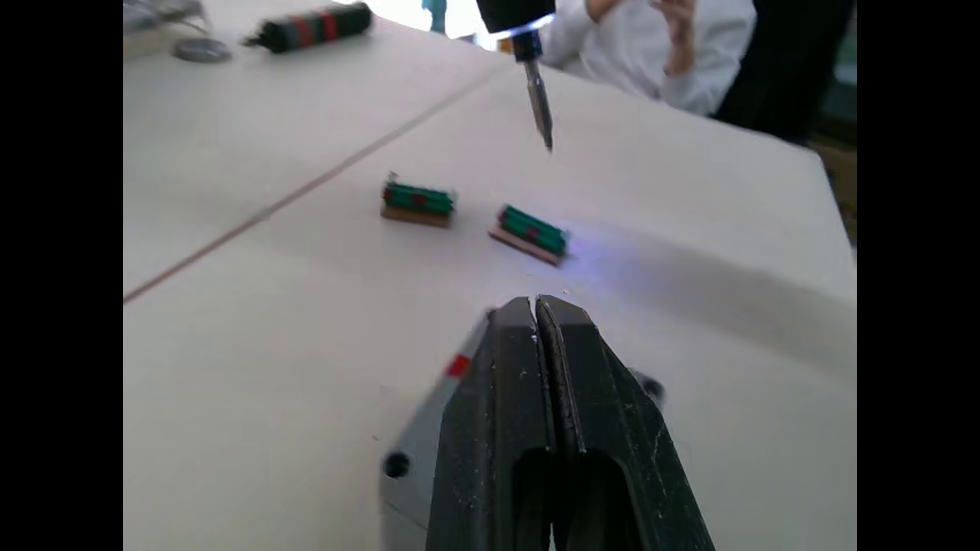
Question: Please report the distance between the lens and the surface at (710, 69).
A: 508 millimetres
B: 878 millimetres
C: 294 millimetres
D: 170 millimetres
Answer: B

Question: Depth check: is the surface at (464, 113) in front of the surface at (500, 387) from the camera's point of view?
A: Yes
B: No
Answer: B

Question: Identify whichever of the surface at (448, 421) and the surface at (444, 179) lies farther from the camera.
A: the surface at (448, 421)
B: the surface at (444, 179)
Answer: B

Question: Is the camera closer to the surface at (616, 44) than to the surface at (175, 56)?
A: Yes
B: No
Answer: B

